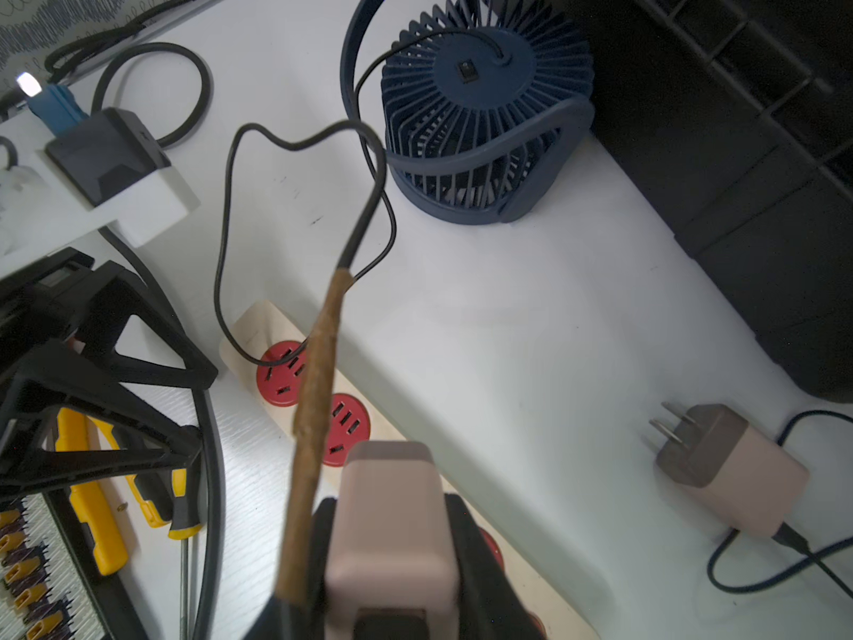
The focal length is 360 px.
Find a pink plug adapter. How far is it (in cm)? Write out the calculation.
Location: (720, 458)
Endpoints: (695, 497), (753, 426)
Apparent size = sqrt((753 - 695)^2 + (497 - 426)^2) = 92 px
True size ≈ 4.5 cm
Distance = focal length * true size / apparent size = 360 * 4.5 / 92 = 17.6 cm
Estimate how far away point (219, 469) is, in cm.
23.5
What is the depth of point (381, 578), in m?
0.066
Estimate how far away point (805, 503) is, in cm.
19.6
